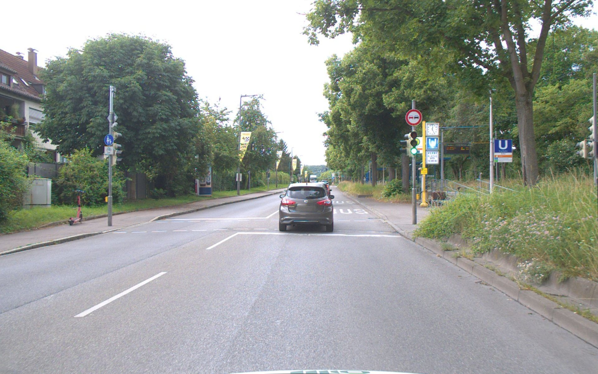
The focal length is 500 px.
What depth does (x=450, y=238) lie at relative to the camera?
39.8ft

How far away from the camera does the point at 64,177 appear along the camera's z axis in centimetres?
2496

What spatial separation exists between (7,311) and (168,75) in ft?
83.3

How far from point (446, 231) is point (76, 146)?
24.2 metres

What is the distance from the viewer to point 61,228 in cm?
1801

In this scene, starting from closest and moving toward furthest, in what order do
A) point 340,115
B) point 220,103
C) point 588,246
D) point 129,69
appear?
point 588,246 < point 129,69 < point 340,115 < point 220,103

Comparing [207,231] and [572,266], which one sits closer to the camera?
[572,266]

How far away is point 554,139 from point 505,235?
48.8 meters

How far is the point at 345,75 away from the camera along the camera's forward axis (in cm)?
3400

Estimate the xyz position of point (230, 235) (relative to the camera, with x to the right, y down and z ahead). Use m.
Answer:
(-2.17, 1.46, 14.94)

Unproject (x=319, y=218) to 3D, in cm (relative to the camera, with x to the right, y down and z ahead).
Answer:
(47, 101, 1531)

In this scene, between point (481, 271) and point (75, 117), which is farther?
point (75, 117)

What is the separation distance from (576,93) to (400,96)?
72.6 feet

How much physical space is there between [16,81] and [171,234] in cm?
3121

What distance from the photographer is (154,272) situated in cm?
890

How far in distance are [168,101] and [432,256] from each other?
22494 mm

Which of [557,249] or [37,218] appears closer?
[557,249]

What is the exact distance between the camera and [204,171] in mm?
40702

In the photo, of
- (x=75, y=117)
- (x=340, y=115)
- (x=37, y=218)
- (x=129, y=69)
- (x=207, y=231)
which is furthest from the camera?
(x=340, y=115)

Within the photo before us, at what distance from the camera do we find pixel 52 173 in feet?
82.2

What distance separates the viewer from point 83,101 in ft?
95.1

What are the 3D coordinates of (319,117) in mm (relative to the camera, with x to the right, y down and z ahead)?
(1508, -6218, 49481)

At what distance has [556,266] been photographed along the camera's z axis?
22.6 ft
